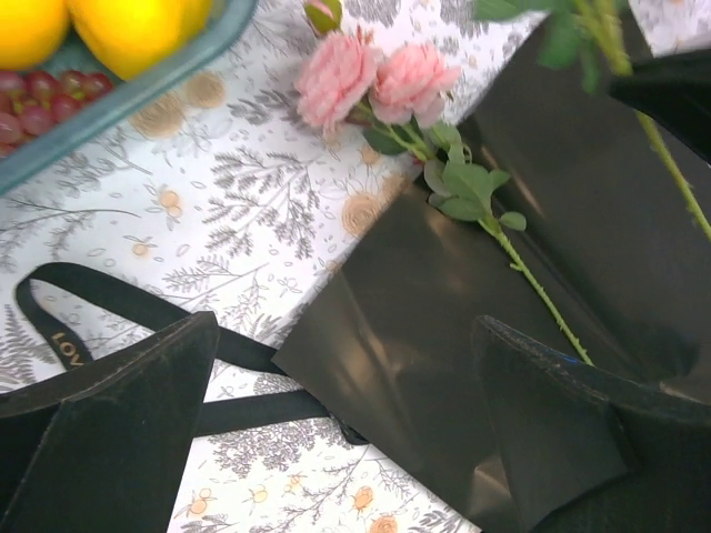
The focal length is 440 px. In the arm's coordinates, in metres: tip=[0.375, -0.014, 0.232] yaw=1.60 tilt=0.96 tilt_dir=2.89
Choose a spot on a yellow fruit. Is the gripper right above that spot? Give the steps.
Yellow fruit: at (33, 24)
Spot straight below the gripper: (247, 298)
Error right in the image ≈ -0.133 m
Error up in the image ≈ 0.162 m
Image right, in the arm's axes = (cos(yaw), sin(yaw)) = (cos(1.60), sin(1.60)) = (-0.029, 1.000)
Image up, in the arm's axes = (-sin(yaw), cos(yaw)) = (-1.000, -0.029)
Move = error right × image right + error up × image up = -0.133 × (-0.029, 1.000) + 0.162 × (-1.000, -0.029) = (-0.158, -0.138) m
Target = tip + move = (0.375, -0.014) + (-0.158, -0.138) = (0.217, -0.152) m
Length of the move = √((-0.158)² + (-0.138)²) = 0.210 m
Lined up (within 0.02 m)? 0.210 ≥ 0.02, so no
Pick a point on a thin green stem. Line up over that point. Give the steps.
Thin green stem: at (494, 232)
Spot straight below the gripper: (247, 298)
Error right in the image ≈ 0.225 m
Error up in the image ≈ 0.061 m
Image right, in the arm's axes = (cos(yaw), sin(yaw)) = (cos(1.60), sin(1.60)) = (-0.029, 1.000)
Image up, in the arm's axes = (-sin(yaw), cos(yaw)) = (-1.000, -0.029)
Move = error right × image right + error up × image up = 0.225 × (-0.029, 1.000) + 0.061 × (-1.000, -0.029) = (-0.068, 0.223) m
Target = tip + move = (0.375, -0.014) + (-0.068, 0.223) = (0.307, 0.209) m
Length of the move = √((-0.068)² + 0.223²) = 0.233 m
Lined up before moving (within 0.02 m)? 0.233 ≥ 0.02, so no
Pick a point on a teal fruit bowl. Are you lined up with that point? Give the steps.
Teal fruit bowl: at (230, 17)
Spot straight below the gripper: (247, 298)
Error right in the image ≈ -0.027 m
Error up in the image ≈ 0.171 m
Image right, in the arm's axes = (cos(yaw), sin(yaw)) = (cos(1.60), sin(1.60)) = (-0.029, 1.000)
Image up, in the arm's axes = (-sin(yaw), cos(yaw)) = (-1.000, -0.029)
Move = error right × image right + error up × image up = -0.027 × (-0.029, 1.000) + 0.171 × (-1.000, -0.029) = (-0.170, -0.032) m
Target = tip + move = (0.375, -0.014) + (-0.170, -0.032) = (0.205, -0.046) m
Length of the move = √((-0.170)² + (-0.032)²) = 0.173 m
Lined up (within 0.02 m)? 0.173 ≥ 0.02, so no
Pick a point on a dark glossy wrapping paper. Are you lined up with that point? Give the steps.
Dark glossy wrapping paper: at (381, 349)
Spot straight below the gripper: (247, 298)
Error right in the image ≈ 0.112 m
Error up in the image ≈ -0.043 m
Image right, in the arm's axes = (cos(yaw), sin(yaw)) = (cos(1.60), sin(1.60)) = (-0.029, 1.000)
Image up, in the arm's axes = (-sin(yaw), cos(yaw)) = (-1.000, -0.029)
Move = error right × image right + error up × image up = 0.112 × (-0.029, 1.000) + (-0.043) × (-1.000, -0.029) = (0.040, 0.113) m
Target = tip + move = (0.375, -0.014) + (0.040, 0.113) = (0.415, 0.099) m
Length of the move = √(0.040² + 0.113²) = 0.120 m
Lined up (within 0.02 m)? 0.120 ≥ 0.02, so no
